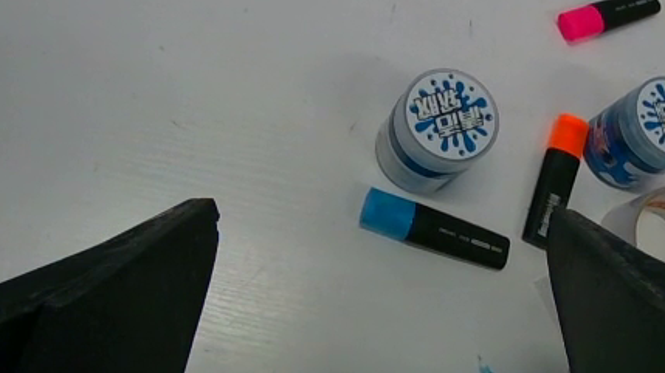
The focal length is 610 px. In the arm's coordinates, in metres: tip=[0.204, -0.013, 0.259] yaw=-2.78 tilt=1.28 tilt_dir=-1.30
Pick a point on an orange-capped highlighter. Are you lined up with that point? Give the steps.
Orange-capped highlighter: at (557, 178)
Going straight down, the gripper lands at: (281, 321)
Gap right in the picture: about 0.188 m
Gap up in the picture: about 0.105 m
Picture right, in the arm's axes = (cos(yaw), sin(yaw)) = (cos(-2.78), sin(-2.78)) = (-0.935, -0.354)
Picture up, in the arm's axes = (-sin(yaw), cos(yaw)) = (0.354, -0.935)
Move = gap right * picture right + gap up * picture up = 0.188 * (-0.935, -0.354) + 0.105 * (0.354, -0.935) = (-0.139, -0.165) m
Goal = tip + move = (0.204, -0.013) + (-0.139, -0.165) = (0.065, -0.178) m
Distance to move = sqrt((-0.139)^2 + (-0.165)^2) = 0.216 m
Lined up (within 0.02 m)? 0.216 >= 0.02, so no
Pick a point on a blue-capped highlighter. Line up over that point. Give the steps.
Blue-capped highlighter: at (433, 228)
Going straight down, the gripper lands at: (281, 321)
Gap right in the picture: about 0.093 m
Gap up in the picture: about 0.062 m
Picture right, in the arm's axes = (cos(yaw), sin(yaw)) = (cos(-2.78), sin(-2.78)) = (-0.935, -0.354)
Picture up, in the arm's axes = (-sin(yaw), cos(yaw)) = (0.354, -0.935)
Move = gap right * picture right + gap up * picture up = 0.093 * (-0.935, -0.354) + 0.062 * (0.354, -0.935) = (-0.065, -0.091) m
Goal = tip + move = (0.204, -0.013) + (-0.065, -0.091) = (0.139, -0.104) m
Distance to move = sqrt((-0.065)^2 + (-0.091)^2) = 0.112 m
Already lined up (within 0.02 m)? 0.112 >= 0.02, so no
